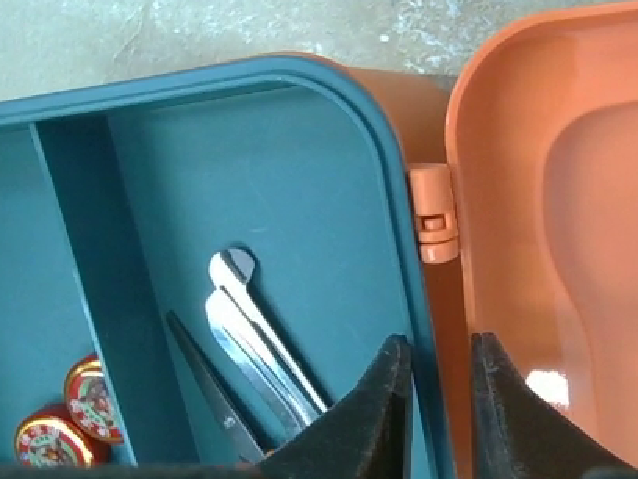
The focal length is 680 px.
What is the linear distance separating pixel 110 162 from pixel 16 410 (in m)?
0.084

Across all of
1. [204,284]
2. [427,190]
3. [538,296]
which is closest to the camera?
[427,190]

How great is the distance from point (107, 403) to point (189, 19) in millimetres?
155

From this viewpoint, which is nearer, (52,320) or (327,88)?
(327,88)

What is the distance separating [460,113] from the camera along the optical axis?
134 mm

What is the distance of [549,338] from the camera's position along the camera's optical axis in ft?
0.534

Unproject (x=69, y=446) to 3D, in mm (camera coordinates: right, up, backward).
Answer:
(-68, -58, -202)

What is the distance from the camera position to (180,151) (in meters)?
0.177

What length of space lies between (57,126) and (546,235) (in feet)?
0.384

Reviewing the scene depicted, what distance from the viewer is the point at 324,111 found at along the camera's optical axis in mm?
160

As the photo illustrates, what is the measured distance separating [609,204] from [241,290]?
0.094 m

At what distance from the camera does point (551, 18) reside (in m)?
0.133

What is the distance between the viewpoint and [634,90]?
5.60 inches

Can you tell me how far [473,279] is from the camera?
14.1 centimetres

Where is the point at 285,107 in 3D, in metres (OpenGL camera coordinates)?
(-0.007, 0.030, -0.164)

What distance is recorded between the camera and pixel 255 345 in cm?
18.0

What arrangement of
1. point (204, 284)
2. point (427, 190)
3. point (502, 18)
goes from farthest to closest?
point (502, 18)
point (204, 284)
point (427, 190)

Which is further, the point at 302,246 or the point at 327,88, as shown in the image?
the point at 302,246

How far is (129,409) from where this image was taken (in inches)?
7.21

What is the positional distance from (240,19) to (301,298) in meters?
0.142

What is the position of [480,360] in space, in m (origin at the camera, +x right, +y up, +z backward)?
(0.029, -0.022, -0.119)

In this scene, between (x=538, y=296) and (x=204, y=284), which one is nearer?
(x=538, y=296)

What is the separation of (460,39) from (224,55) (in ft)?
0.304
